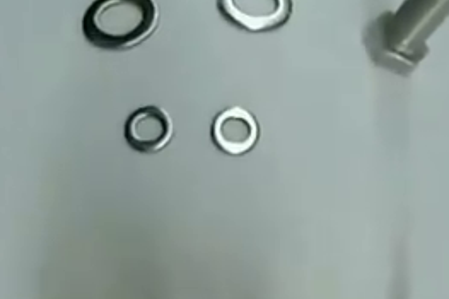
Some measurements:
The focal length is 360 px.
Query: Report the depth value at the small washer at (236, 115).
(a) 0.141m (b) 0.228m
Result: (a)
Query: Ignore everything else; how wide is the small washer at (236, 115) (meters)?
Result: 0.019m.
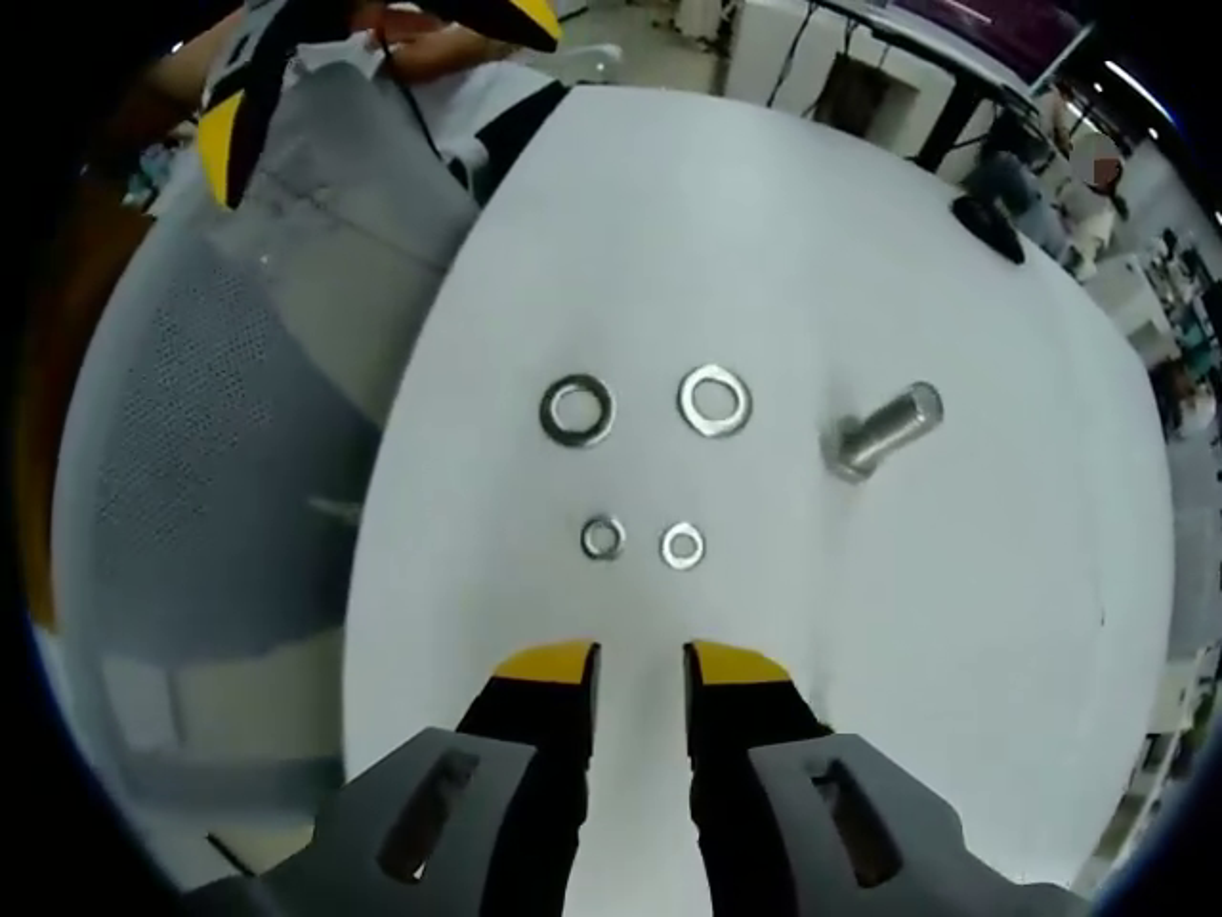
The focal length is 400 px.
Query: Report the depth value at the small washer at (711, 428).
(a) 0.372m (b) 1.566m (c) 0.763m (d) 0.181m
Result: (d)
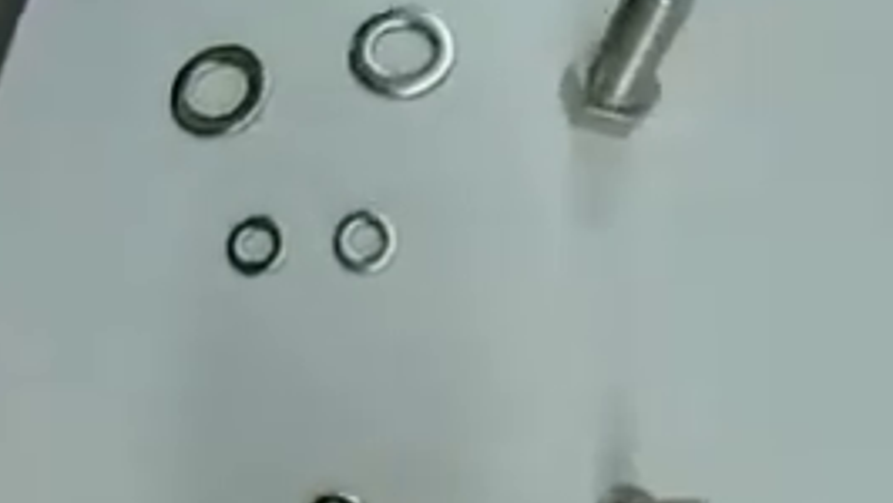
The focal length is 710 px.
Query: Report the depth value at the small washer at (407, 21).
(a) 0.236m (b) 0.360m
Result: (a)
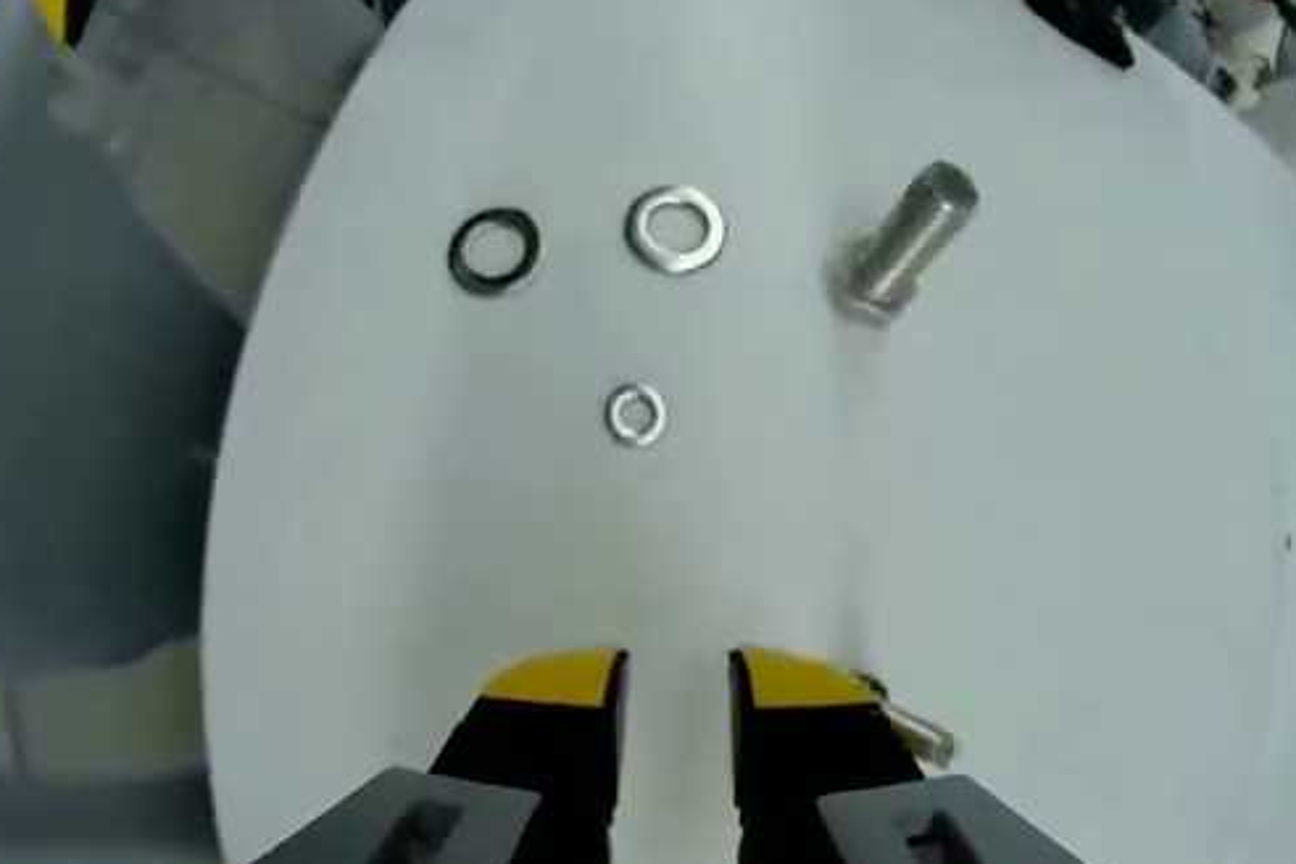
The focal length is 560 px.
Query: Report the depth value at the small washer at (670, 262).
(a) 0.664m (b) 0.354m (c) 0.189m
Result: (c)
